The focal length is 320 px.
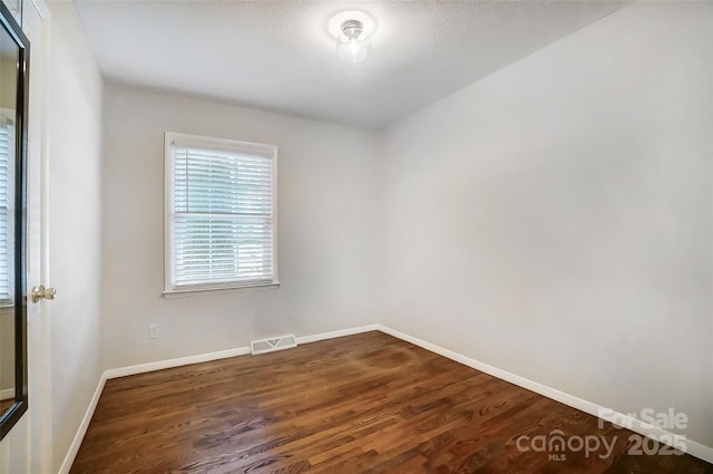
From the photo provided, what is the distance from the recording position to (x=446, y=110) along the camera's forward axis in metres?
3.28

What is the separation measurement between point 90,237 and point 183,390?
4.47 feet

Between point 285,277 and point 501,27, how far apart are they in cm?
297

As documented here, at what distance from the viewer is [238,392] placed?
2.54m

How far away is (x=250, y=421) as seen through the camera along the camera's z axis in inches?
84.1

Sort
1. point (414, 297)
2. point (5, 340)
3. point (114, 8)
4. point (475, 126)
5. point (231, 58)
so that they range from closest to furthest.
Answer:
point (5, 340) < point (114, 8) < point (231, 58) < point (475, 126) < point (414, 297)

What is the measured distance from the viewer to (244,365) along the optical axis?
3068mm

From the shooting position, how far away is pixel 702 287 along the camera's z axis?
173 centimetres

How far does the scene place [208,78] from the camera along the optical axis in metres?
2.78

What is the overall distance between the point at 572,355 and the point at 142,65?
393 centimetres

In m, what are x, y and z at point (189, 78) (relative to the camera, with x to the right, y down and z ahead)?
(-1.44, -1.37, 2.78)

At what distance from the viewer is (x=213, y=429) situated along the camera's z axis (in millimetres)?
2033

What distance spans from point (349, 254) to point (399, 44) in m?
2.42

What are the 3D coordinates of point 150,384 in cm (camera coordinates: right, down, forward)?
(-171, 122, 267)

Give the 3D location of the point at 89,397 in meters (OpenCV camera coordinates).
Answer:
(-1.80, 1.08, 2.17)

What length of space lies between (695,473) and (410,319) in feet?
7.88

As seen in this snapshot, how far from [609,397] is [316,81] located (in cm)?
326

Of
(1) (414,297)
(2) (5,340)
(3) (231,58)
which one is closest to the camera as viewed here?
(2) (5,340)

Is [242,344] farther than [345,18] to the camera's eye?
Yes

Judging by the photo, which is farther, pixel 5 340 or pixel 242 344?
pixel 242 344

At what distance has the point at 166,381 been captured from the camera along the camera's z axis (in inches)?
107

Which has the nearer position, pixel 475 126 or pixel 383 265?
pixel 475 126

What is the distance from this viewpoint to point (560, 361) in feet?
7.70
